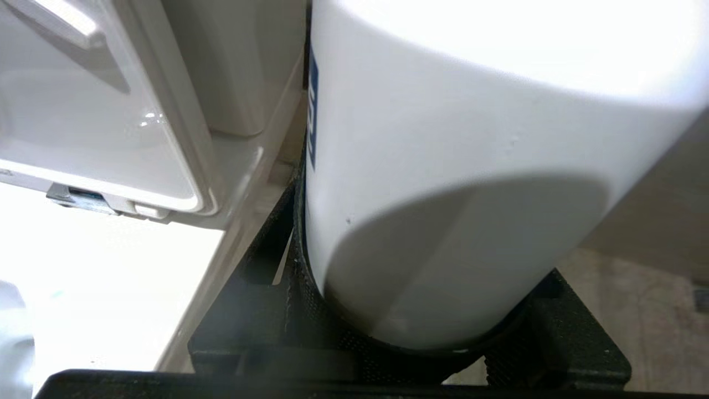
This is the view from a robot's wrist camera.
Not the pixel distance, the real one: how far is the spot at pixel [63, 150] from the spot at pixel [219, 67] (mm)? It comes to 129 millimetres.
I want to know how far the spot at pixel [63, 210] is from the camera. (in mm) About 308 millimetres from the camera.
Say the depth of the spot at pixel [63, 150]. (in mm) 254 millimetres, roughly.
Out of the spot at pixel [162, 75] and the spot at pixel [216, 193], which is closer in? That would be the spot at pixel [162, 75].
